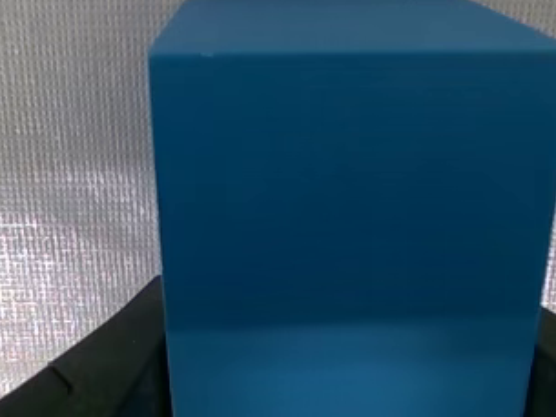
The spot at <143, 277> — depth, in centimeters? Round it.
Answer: Close to 11 cm.
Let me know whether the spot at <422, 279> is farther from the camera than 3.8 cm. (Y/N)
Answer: Y
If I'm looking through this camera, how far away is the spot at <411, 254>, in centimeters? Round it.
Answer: Around 7 cm.
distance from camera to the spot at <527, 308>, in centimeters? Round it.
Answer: Approximately 8 cm.
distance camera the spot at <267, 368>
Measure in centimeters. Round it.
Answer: Depth: 8 cm.
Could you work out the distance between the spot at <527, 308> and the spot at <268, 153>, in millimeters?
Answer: Best guess: 32 mm.
